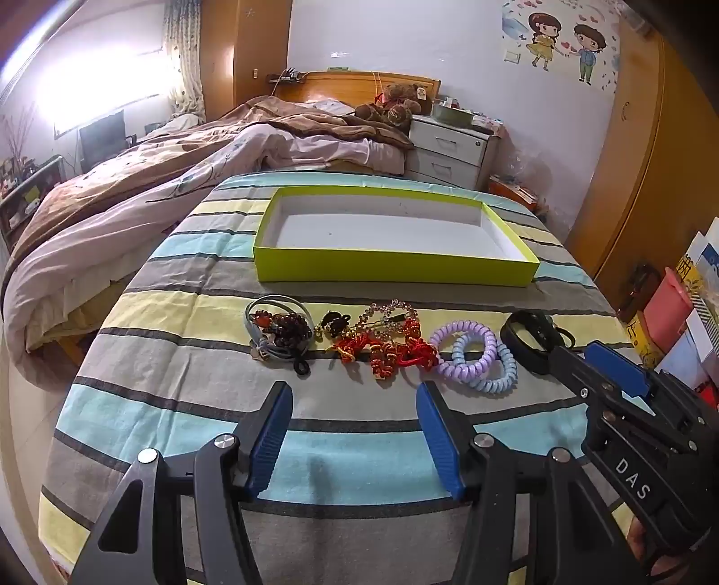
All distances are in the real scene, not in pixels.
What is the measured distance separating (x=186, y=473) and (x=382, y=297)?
7.58 inches

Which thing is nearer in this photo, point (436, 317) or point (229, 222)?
point (436, 317)

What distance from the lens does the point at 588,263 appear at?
0.810m

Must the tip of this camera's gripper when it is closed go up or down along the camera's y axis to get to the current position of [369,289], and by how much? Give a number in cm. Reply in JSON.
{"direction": "up", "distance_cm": 5.7}

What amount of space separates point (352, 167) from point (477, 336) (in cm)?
103.7

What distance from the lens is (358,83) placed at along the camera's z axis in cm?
144.1

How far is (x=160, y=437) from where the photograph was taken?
12.4 centimetres

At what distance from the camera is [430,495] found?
4.83 inches

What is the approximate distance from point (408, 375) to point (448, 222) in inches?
9.90

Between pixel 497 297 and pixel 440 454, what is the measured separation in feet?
0.680

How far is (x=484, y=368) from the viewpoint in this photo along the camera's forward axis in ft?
0.551

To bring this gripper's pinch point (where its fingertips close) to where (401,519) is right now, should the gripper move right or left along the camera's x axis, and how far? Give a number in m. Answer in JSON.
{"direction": "right", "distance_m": 0.024}

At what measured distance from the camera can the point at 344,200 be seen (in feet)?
1.081

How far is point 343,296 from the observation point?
0.738 feet

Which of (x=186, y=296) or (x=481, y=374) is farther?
(x=186, y=296)

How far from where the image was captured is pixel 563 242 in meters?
1.348

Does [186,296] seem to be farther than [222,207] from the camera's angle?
No

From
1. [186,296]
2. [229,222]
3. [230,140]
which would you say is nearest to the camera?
[186,296]

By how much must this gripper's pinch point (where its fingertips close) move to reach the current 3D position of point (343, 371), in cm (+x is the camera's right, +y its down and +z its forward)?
(-0.9, 0.2, 4.6)

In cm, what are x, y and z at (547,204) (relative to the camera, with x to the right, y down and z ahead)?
(116.6, -67.1, 129.5)

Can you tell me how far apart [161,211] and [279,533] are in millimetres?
654

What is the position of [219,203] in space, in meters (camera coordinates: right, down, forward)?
(-0.199, -0.161, 0.341)

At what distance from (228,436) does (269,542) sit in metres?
0.077

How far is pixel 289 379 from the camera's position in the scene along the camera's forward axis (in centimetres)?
16.9

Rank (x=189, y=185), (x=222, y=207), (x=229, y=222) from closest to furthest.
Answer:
(x=229, y=222) < (x=222, y=207) < (x=189, y=185)

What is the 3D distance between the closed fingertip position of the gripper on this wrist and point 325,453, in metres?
0.045

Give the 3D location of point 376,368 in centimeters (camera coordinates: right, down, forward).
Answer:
(1.2, 3.4, 17.2)
